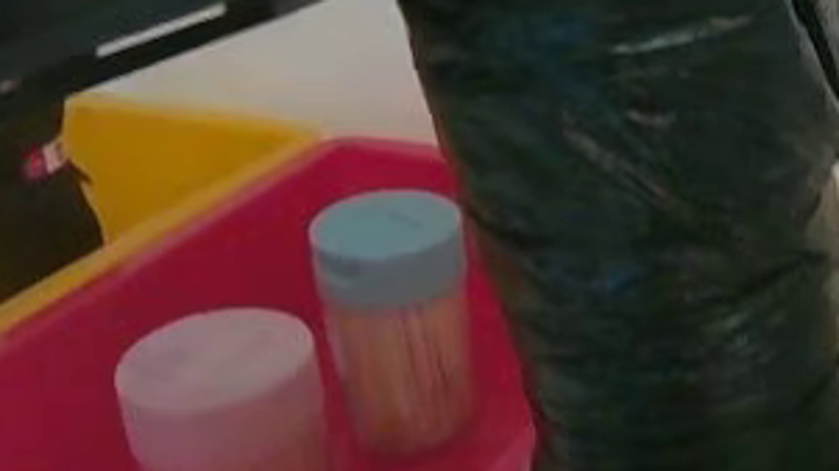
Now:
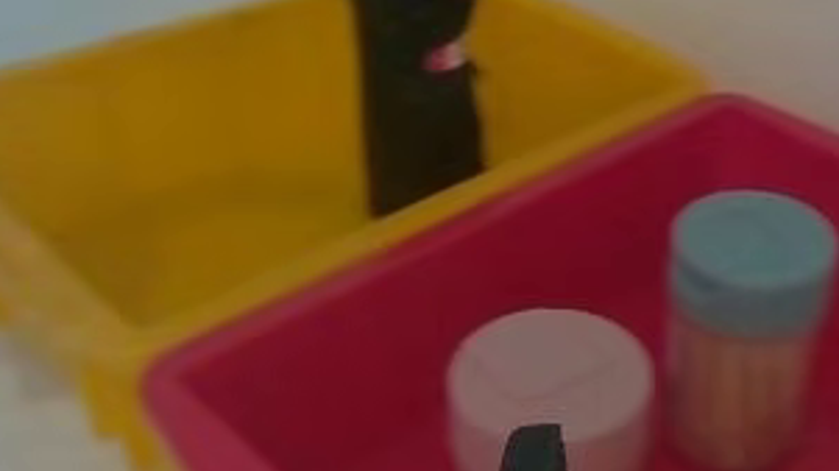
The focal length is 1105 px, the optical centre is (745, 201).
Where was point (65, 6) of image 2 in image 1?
out of view
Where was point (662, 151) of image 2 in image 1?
[285, 192]
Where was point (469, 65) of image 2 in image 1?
[70, 166]
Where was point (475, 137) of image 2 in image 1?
[91, 234]
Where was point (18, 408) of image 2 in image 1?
out of view
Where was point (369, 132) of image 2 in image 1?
out of view
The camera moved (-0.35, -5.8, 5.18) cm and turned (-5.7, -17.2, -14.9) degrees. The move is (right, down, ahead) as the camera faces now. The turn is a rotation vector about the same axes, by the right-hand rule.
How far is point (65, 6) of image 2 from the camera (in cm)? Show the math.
In image 1: out of view, so can't triangulate
Depth ≈ 58.7 cm
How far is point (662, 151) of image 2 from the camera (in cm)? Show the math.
In image 1: (285, 192)
Lens distortion: small
Corrected for the turn = (285, 192) rotated by (5.7, 17.2, 14.9) degrees = (665, 17)
Disparity in y = 17 - 151 = -134 px
Pixels from centre = 17 - 201 = -184 px
Depth = (focal length · move down - pixels from centre · move ahead) / disparity = (1105 · (-5.8) - (-184) · 5.18) / (-134) = (-6409 - (-953.12)) / (-134) = -5455.88 / (-134) = 40.7 cm
